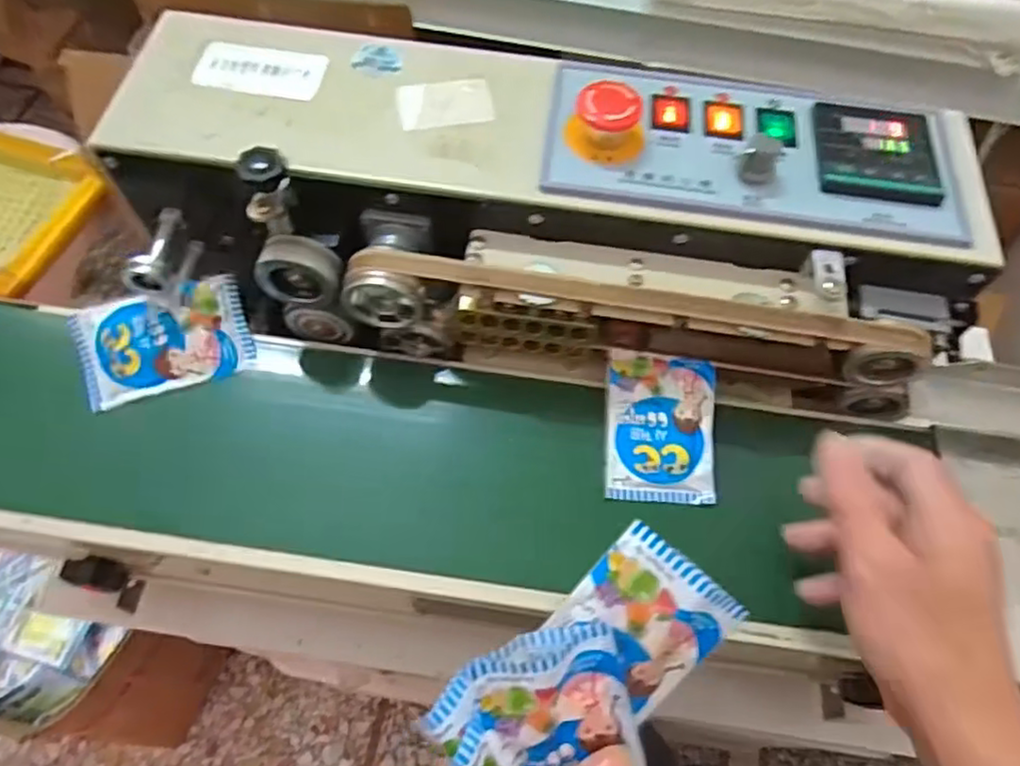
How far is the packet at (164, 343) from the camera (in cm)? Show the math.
Edge pixels: (81, 364), (245, 317)
Real size ≈ 11.1 cm
Apparent size = √((245 − 81)² + (364 − 317)²) = 171 px
Focal length ≈ 670 px
Depth = focal length × real size ÷ apparent size = 670 × 11.1 ÷ 171 = 43.5 cm
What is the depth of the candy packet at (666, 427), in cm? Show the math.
Edge pixels: (659, 355), (659, 503)
Real size ≈ 9.2 cm
Apparent size = 503 − 355 = 148 px
Depth = focal length × real size ÷ apparent size = 670 × 9.2 ÷ 148 = 41.6 cm
